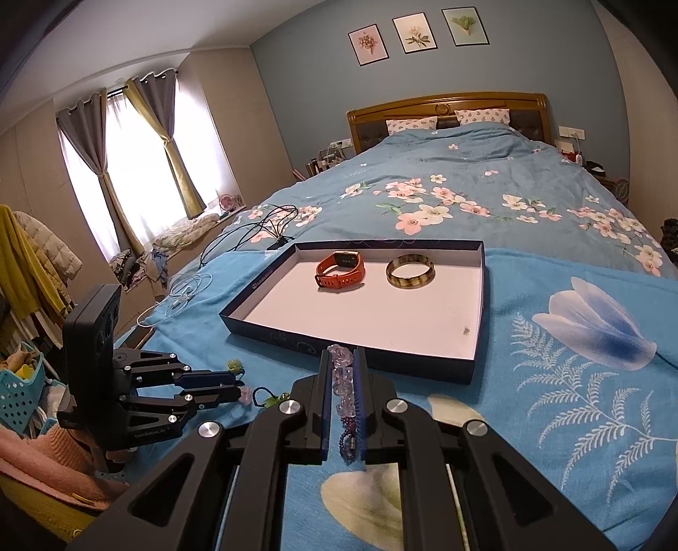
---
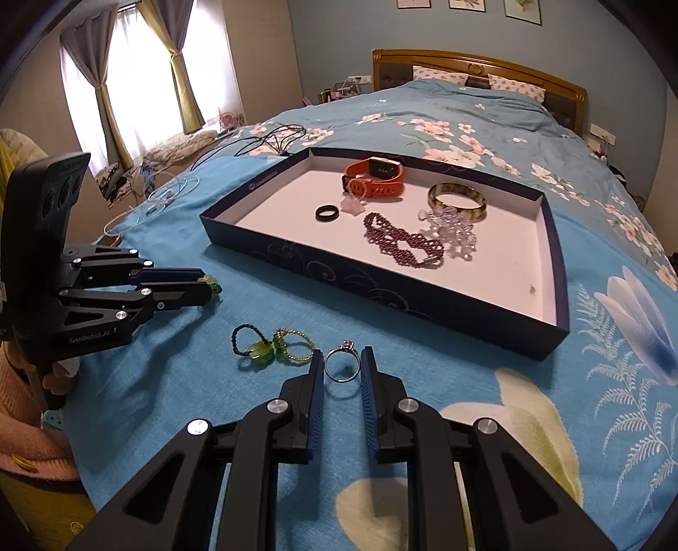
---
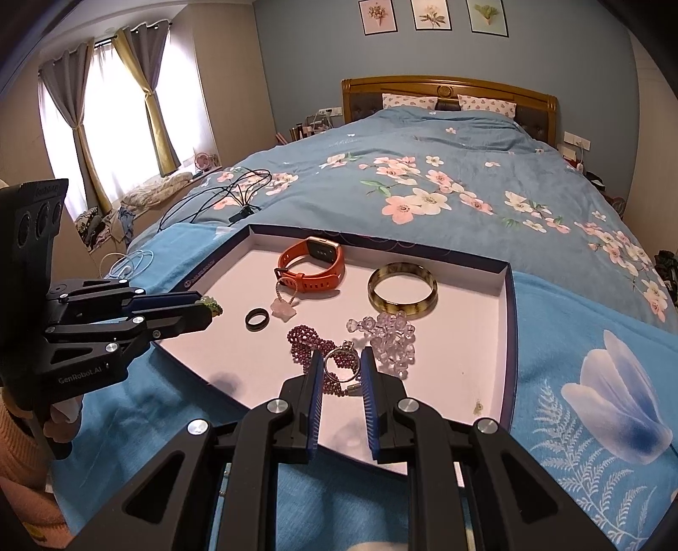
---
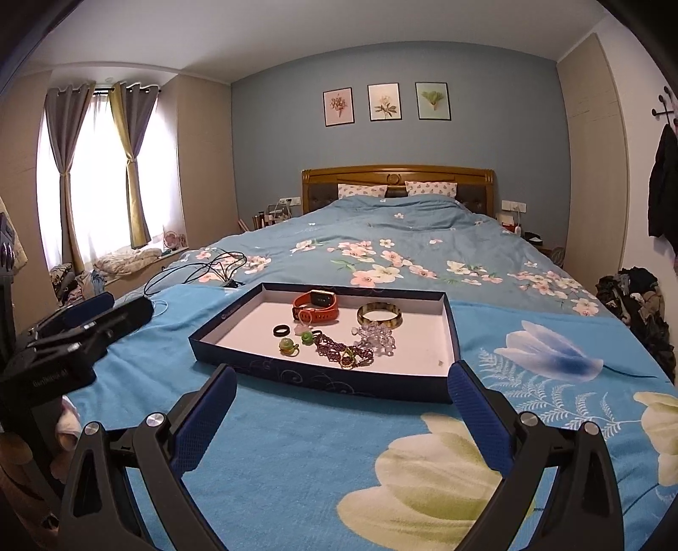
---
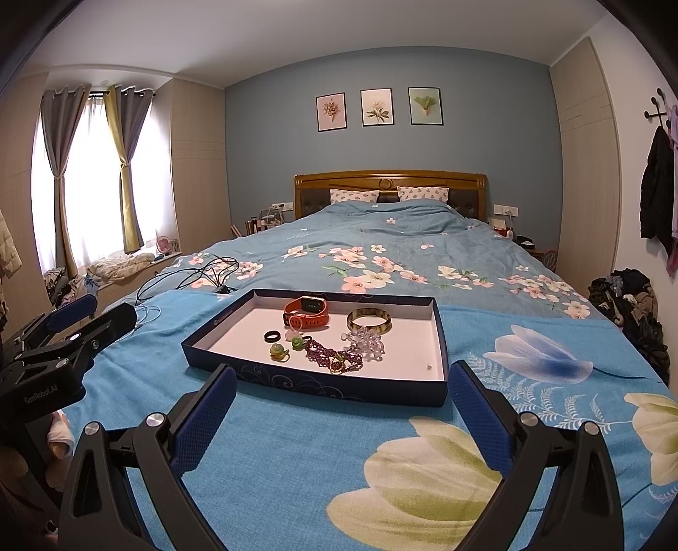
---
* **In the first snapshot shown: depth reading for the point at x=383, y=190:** 746 mm
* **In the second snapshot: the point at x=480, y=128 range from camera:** 683 mm
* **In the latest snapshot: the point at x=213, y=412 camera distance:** 84 mm
